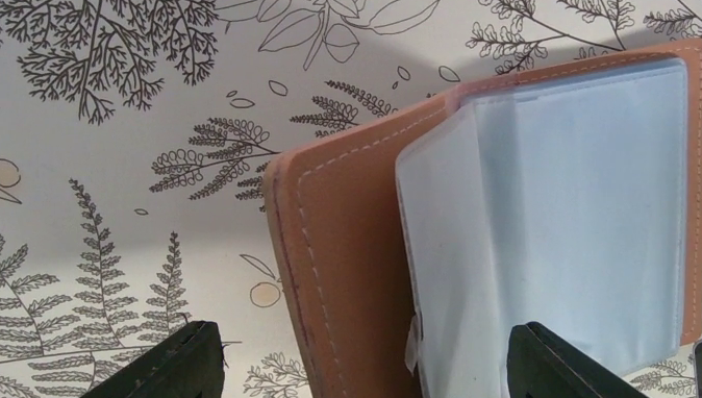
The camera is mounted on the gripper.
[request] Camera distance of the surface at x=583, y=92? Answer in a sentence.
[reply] In camera coordinates, the surface at x=583, y=92 has a depth of 11.7 cm.
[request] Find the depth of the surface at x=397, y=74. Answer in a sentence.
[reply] Judging by eye, the surface at x=397, y=74 is 12.3 cm from the camera.
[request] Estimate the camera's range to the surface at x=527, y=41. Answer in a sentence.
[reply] Along the camera's viewing axis, the surface at x=527, y=41 is 12.6 cm out.
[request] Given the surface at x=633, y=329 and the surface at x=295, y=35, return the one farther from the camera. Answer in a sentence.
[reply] Looking at the surface at x=633, y=329 and the surface at x=295, y=35, the one further back is the surface at x=633, y=329.
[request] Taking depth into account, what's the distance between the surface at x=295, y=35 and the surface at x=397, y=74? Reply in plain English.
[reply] Straight-line distance, the surface at x=295, y=35 to the surface at x=397, y=74: 2.9 cm.
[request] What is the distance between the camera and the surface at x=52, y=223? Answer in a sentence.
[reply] Along the camera's viewing axis, the surface at x=52, y=223 is 11.8 cm out.
